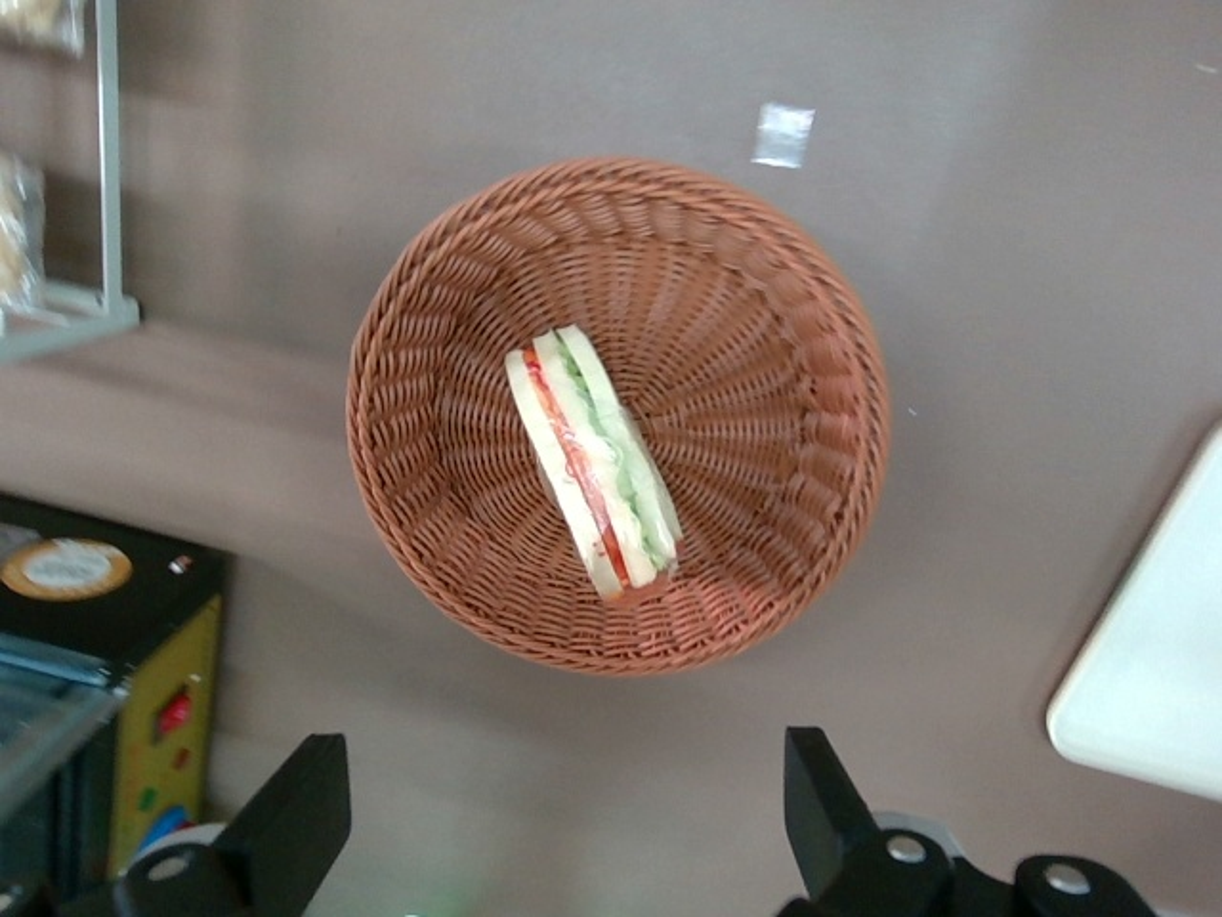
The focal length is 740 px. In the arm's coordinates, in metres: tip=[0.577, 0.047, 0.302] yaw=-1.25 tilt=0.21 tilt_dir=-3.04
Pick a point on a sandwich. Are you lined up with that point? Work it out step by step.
Sandwich: at (594, 461)
Where the gripper would land: (610, 404)
Offset right in the picture ≈ -0.008 m
Offset up in the picture ≈ -0.023 m
Picture right, in the arm's axes = (cos(yaw), sin(yaw)) = (cos(-1.25), sin(-1.25)) = (0.315, -0.949)
Picture up, in the arm's axes = (-sin(yaw), cos(yaw)) = (0.949, 0.315)
Move = offset right × picture right + offset up × picture up = -0.008 × (0.315, -0.949) + (-0.023) × (0.949, 0.315) = (-0.024, 0.000) m
Goal = tip + move = (0.577, 0.047) + (-0.024, 0.000) = (0.553, 0.047) m
Length of the move = √((-0.024)² + 0.000²) = 0.024 m
Lined up (within 0.02 m)? 0.024 ≥ 0.02, so no
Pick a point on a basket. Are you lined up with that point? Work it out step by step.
Basket: at (764, 306)
Where the gripper would land: (610, 404)
Offset right in the picture ≈ 0.085 m
Offset up in the picture ≈ 0.040 m
Picture right, in the arm's axes = (cos(yaw), sin(yaw)) = (cos(-1.25), sin(-1.25)) = (0.315, -0.949)
Picture up, in the arm's axes = (-sin(yaw), cos(yaw)) = (0.949, 0.315)
Move = offset right × picture right + offset up × picture up = 0.085 × (0.315, -0.949) + 0.040 × (0.949, 0.315) = (0.065, -0.068) m
Goal = tip + move = (0.577, 0.047) + (0.065, -0.068) = (0.642, -0.021) m
Length of the move = √(0.065² + (-0.068)²) = 0.094 m
Lined up (within 0.02 m)? 0.094 ≥ 0.02, so no
